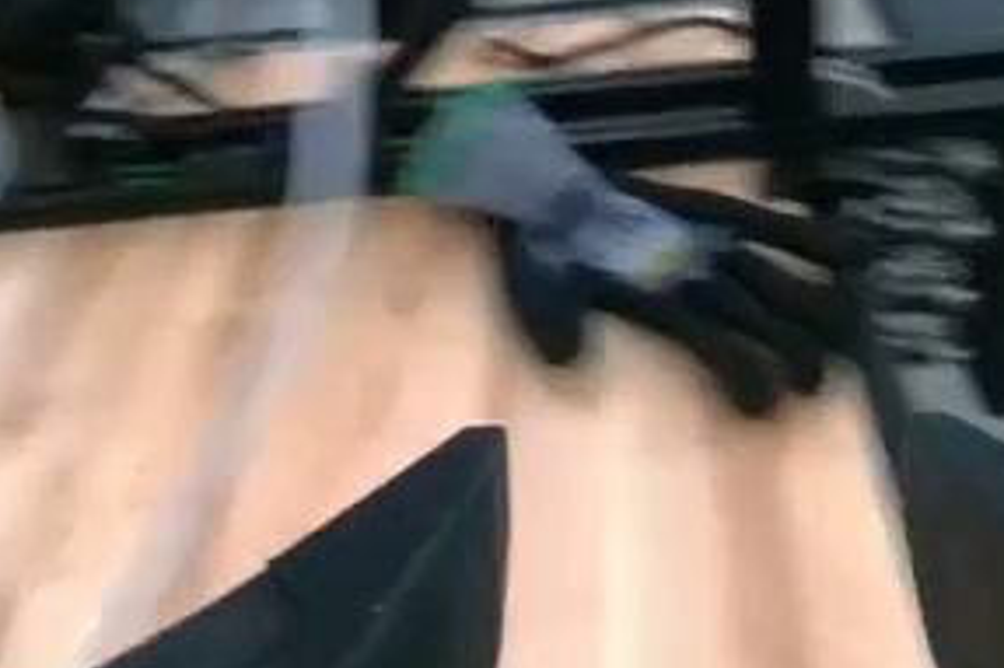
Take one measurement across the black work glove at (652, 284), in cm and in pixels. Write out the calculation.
True size ≈ 15.8 cm
Endpoints: (498, 247), (852, 333)
Size in the image = √((852 − 498)² + (333 − 247)²) = 364 px
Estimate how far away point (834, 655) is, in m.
0.33
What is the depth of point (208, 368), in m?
0.47
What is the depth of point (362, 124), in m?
0.55
